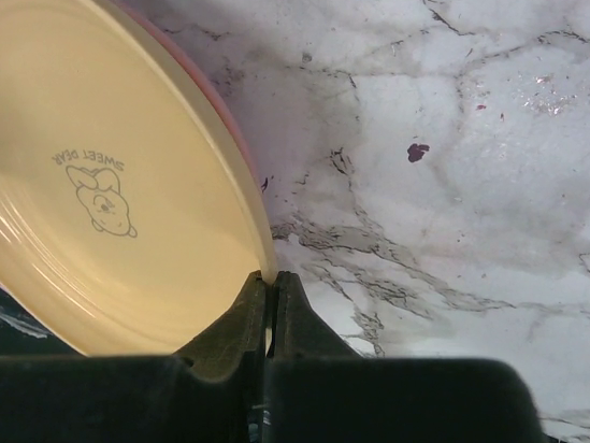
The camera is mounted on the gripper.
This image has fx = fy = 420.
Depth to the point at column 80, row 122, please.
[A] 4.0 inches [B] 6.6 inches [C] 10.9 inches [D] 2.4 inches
B
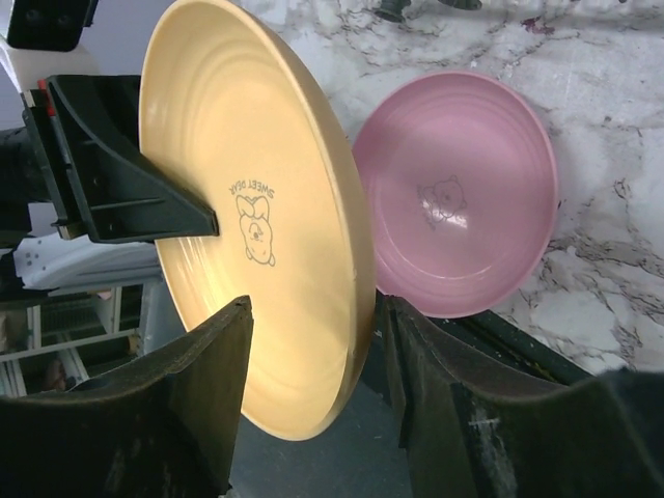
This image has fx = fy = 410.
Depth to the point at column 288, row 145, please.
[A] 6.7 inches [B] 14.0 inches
A
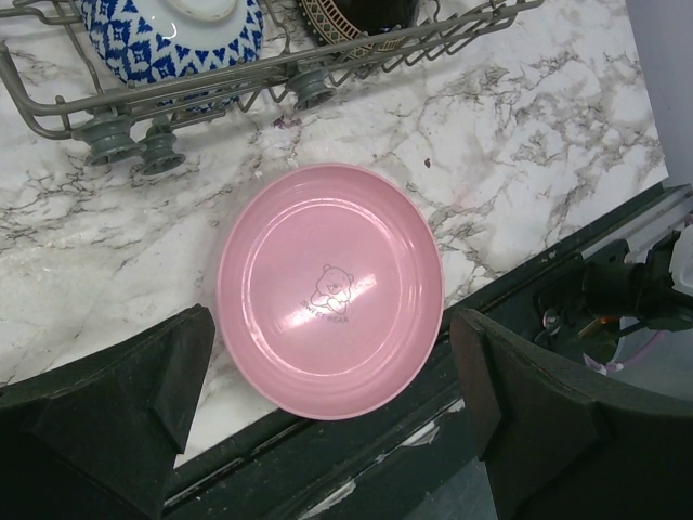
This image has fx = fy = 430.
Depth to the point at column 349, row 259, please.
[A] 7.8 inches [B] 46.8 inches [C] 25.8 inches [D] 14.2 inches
D
